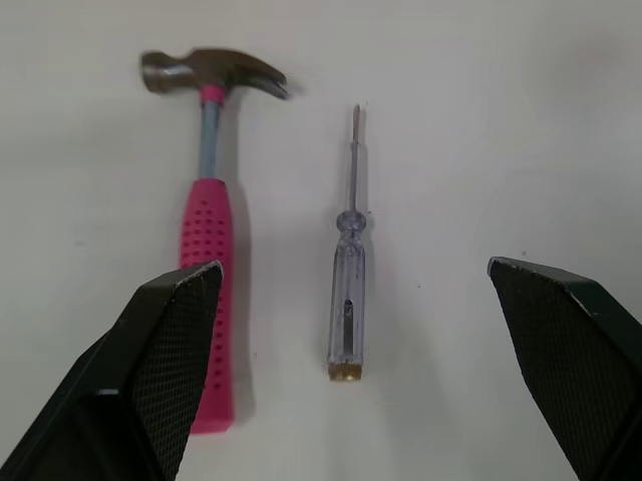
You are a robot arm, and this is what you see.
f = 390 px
| est. distance the point at (141, 75) to the hammer at (205, 251) (inches) | 4.3 |
| dist the point at (328, 215) to the point at (315, 342) (inches) | 2.2 |
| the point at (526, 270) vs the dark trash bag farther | not in view |
